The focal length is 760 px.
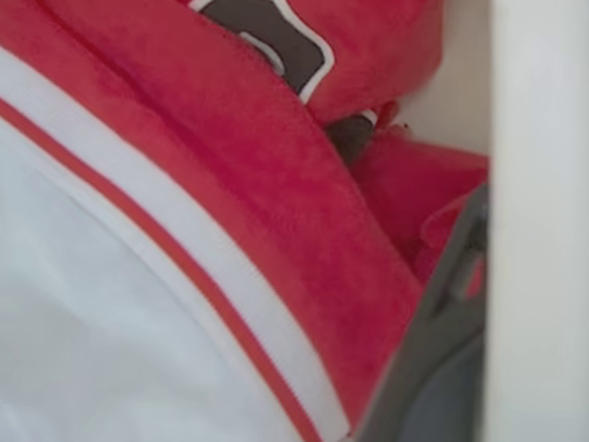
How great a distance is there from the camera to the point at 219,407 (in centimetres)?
17.8

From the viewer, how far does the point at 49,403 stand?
8.29 inches

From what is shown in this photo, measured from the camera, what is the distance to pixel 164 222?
0.171m

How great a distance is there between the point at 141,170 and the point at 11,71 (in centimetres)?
3.9

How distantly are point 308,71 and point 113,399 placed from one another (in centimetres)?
8.8

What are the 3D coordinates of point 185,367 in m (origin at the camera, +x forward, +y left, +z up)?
(0.178, 0.022, -0.031)

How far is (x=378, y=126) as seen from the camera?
204mm

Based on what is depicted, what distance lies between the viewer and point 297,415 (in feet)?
0.567

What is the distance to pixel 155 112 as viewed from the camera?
0.180 metres

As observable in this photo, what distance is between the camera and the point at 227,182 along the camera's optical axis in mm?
175

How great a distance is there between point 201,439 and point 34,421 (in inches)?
2.27

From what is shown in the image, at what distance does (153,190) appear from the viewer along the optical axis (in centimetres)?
17.2

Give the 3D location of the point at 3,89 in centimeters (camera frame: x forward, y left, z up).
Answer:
(18.6, 6.2, 3.0)

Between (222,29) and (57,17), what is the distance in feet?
0.129

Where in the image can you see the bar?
[543, 132]
